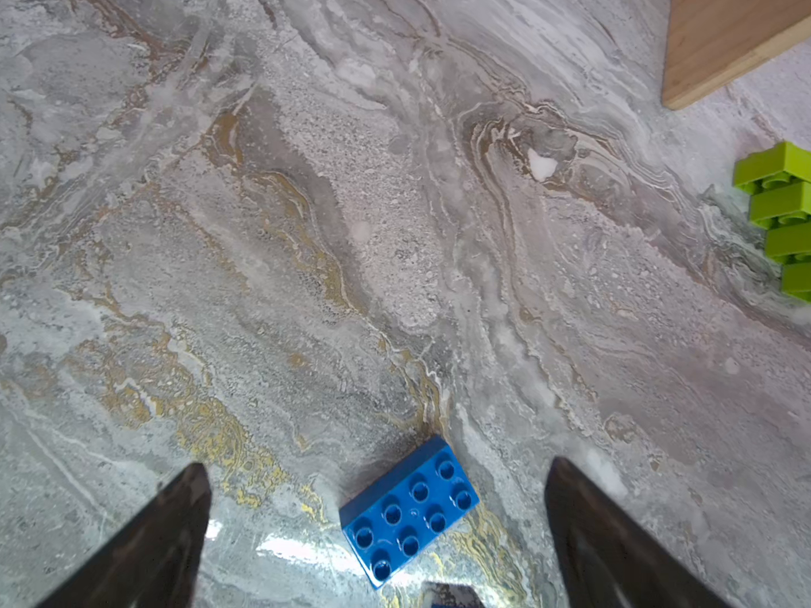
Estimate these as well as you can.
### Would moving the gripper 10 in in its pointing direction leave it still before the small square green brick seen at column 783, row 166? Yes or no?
no

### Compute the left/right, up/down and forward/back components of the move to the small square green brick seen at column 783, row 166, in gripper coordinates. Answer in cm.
26.0 cm to the right, 2.6 cm up, 18.5 cm forward

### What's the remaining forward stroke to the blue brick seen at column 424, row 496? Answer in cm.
roughly 5.7 cm

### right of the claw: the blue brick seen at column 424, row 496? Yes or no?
yes

